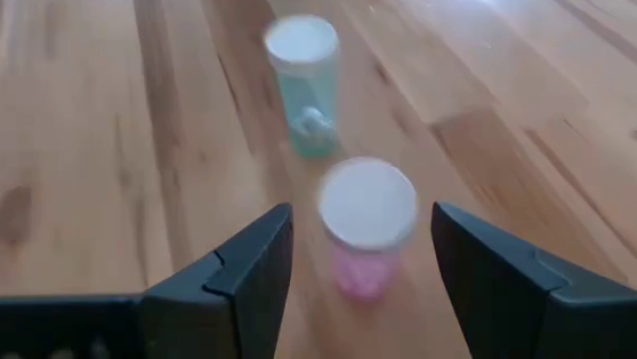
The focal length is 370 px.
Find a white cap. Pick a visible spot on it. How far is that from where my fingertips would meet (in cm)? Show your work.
Where the fingertips would meet: at (369, 216), depth ≈ 10.9 cm
White cap: at (368, 198), depth ≈ 10.0 cm
Forward = object depth - fingertip depth = 10.0 - 10.9 = -0.9 cm
Right of the fingertips ≈ -0.1 cm
Down from the fingertips ≈ -0.6 cm
Distance = √(forward² + right² + down²) = √((-0.9)² + (-0.1)² + (-0.6)²) = 1.1 cm
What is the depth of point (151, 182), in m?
0.175
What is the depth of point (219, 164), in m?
0.180
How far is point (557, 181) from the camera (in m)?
0.170
